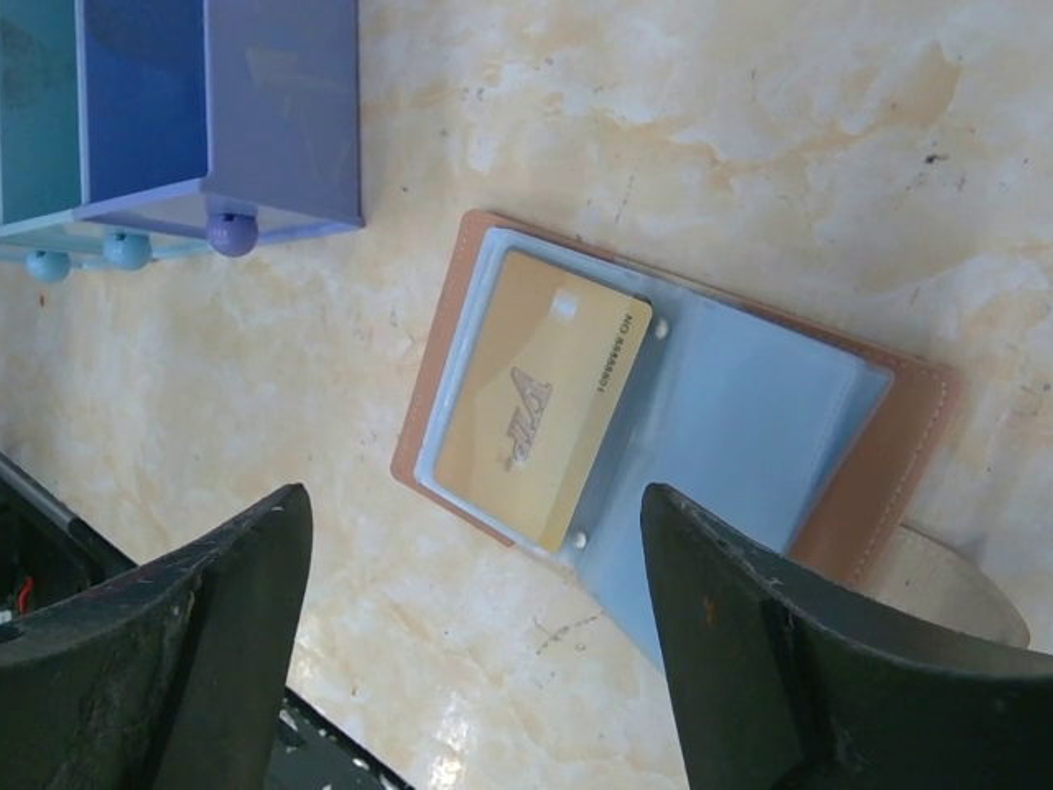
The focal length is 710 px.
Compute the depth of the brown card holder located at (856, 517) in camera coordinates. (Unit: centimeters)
19.0 cm.

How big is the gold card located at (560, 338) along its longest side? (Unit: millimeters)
85 mm.

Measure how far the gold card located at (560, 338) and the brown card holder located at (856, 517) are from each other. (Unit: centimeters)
9.8 cm.

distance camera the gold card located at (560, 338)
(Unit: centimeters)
22.4 cm.

